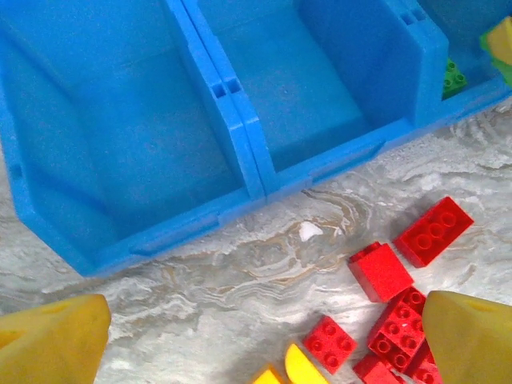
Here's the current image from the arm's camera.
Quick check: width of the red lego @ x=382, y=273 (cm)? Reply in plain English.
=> The breadth of the red lego @ x=382, y=273 is about 3.8 cm.
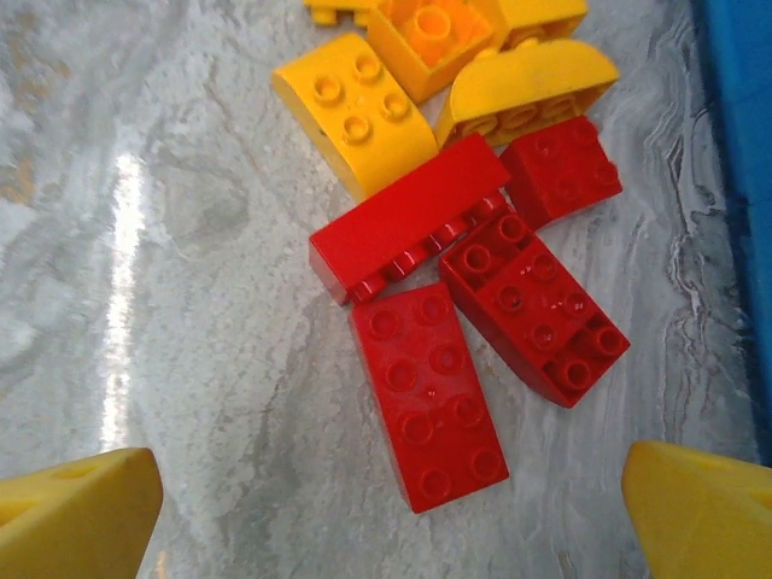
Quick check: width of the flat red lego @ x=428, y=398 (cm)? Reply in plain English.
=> The breadth of the flat red lego @ x=428, y=398 is about 3.2 cm.
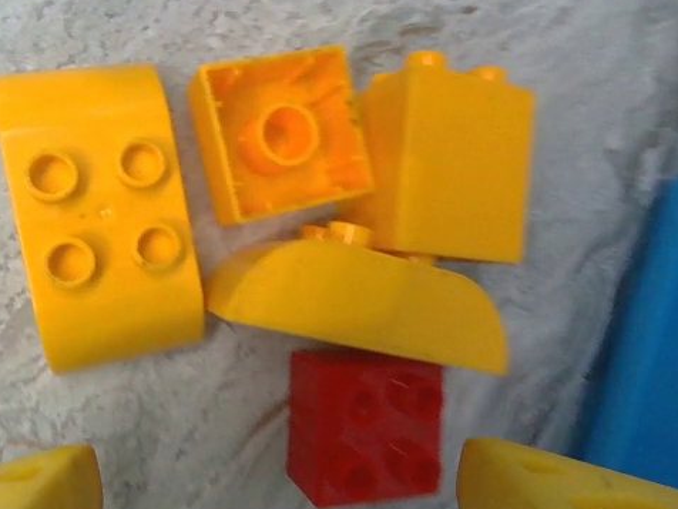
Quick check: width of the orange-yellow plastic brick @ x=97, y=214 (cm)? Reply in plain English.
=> The breadth of the orange-yellow plastic brick @ x=97, y=214 is about 3.1 cm.
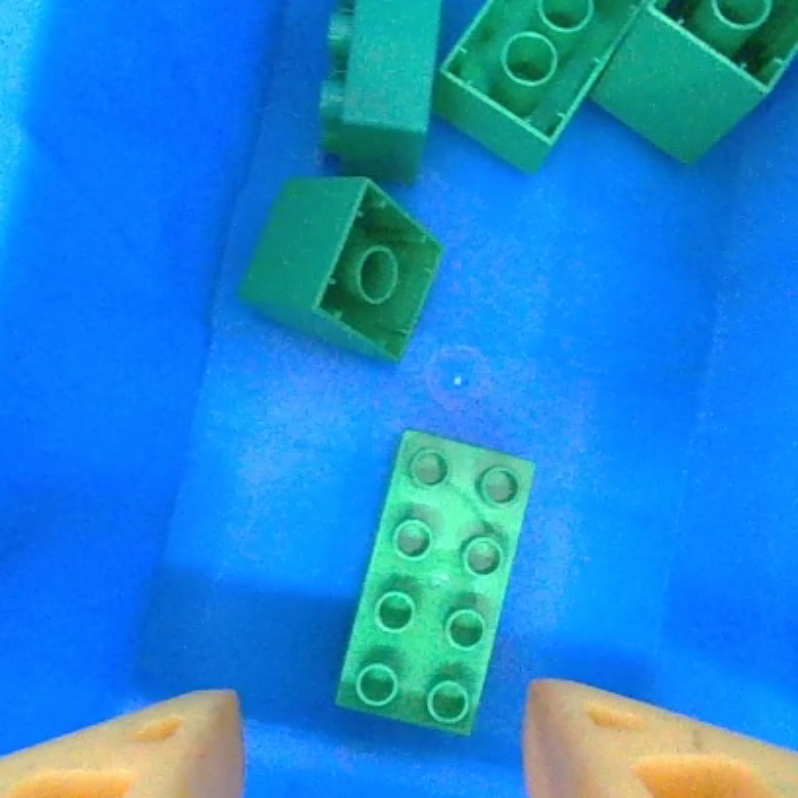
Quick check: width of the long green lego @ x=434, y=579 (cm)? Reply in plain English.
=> The breadth of the long green lego @ x=434, y=579 is about 3.1 cm.
